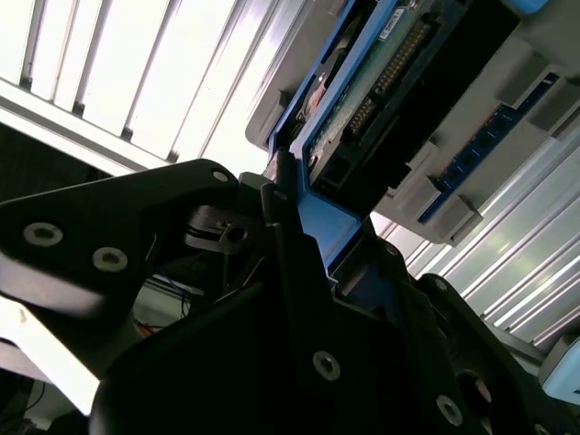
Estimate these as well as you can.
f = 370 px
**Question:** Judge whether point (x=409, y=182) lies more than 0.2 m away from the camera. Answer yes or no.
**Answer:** Yes

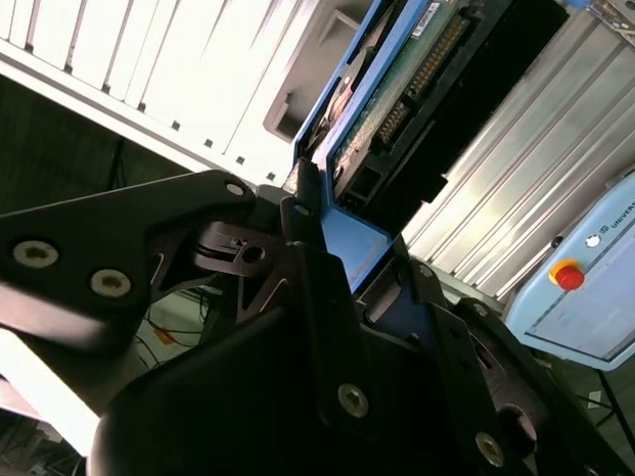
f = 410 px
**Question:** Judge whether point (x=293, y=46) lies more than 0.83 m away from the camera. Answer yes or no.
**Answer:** No

